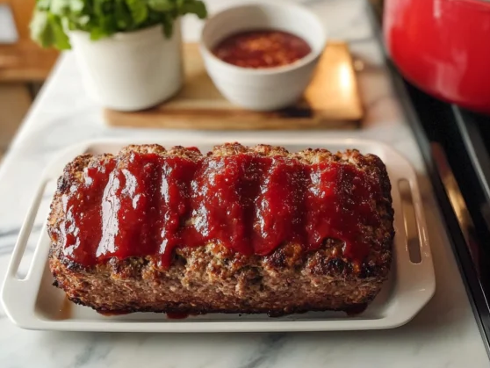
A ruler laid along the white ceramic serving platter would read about 33 cm.
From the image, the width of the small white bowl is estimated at 11 cm.
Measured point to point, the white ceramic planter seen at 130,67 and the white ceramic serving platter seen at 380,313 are 32 cm apart.
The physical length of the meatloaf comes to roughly 24 cm.
